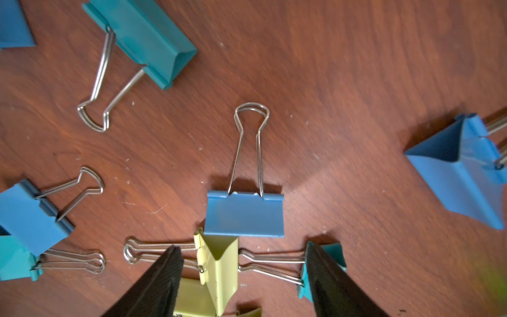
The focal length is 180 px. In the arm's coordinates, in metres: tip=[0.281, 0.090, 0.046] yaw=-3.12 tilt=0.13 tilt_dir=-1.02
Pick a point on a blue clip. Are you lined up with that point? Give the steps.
Blue clip: pixel (240, 214)
Spot straight below the gripper: (248, 231)
Error right in the picture ≈ -0.006 m
Error up in the picture ≈ 0.007 m
Picture right, in the arm's axes = (cos(yaw), sin(yaw)) = (cos(-3.12), sin(-3.12)) = (-1.000, -0.022)
Picture up, in the arm's axes = (-sin(yaw), cos(yaw)) = (0.022, -1.000)
Move = error right × picture right + error up × picture up = -0.006 × (-1.000, -0.022) + 0.007 × (0.022, -1.000) = (0.006, -0.007) m
Goal = tip + move = (0.281, 0.090) + (0.006, -0.007) = (0.287, 0.083) m
Distance to move = √(0.006² + (-0.007)²) = 0.009 m
Lined up (within 0.02 m)? 0.009 < 0.02, so yes
